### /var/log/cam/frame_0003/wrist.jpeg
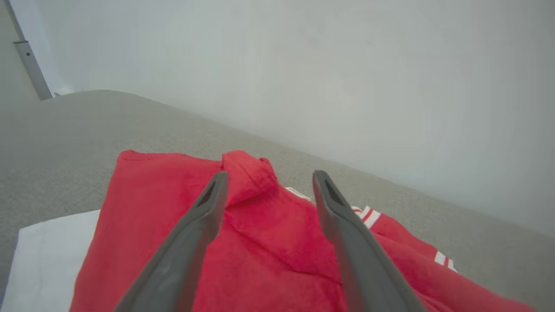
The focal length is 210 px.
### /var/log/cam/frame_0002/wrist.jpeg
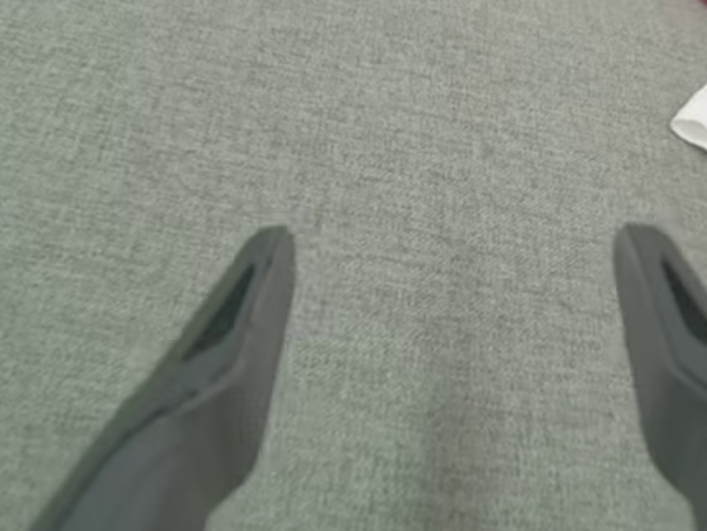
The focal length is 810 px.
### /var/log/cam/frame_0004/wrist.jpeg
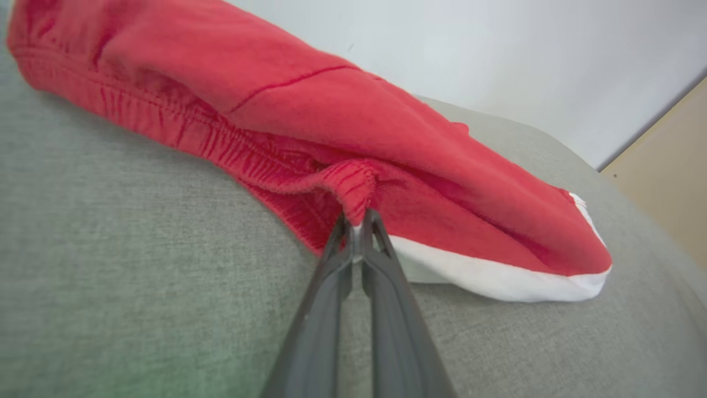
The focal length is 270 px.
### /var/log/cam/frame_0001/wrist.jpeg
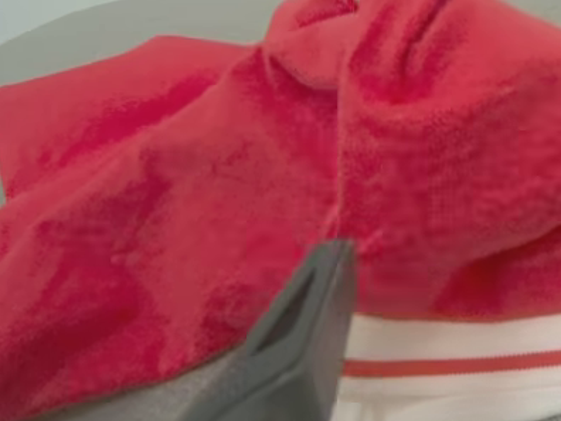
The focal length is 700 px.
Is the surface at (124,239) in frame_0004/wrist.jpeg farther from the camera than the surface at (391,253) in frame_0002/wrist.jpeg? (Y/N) N
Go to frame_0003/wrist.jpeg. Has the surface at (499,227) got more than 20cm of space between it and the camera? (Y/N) Y
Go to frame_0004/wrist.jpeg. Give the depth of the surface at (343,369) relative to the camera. around 8.8cm
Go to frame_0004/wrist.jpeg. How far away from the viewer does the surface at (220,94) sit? around 10.5cm
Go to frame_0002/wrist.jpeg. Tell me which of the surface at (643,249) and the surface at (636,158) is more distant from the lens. the surface at (636,158)
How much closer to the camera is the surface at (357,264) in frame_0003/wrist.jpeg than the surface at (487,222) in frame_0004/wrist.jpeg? 6.8cm
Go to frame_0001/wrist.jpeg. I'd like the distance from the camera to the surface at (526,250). around 14.5cm
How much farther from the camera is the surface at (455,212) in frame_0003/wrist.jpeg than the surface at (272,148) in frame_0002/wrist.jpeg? 11.1cm
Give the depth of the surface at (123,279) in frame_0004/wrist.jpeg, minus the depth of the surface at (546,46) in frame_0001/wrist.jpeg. -4.5cm
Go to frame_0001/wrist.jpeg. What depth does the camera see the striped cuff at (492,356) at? around 15.4cm
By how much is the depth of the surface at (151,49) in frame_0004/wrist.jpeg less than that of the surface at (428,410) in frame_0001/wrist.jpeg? 5.3cm
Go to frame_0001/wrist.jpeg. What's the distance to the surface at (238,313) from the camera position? around 20.0cm
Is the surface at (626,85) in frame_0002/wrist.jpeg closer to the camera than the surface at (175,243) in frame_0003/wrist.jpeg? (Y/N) N
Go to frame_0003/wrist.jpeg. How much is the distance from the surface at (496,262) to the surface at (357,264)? around 27.3cm
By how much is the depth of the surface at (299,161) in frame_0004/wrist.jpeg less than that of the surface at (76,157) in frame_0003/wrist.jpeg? 10.7cm
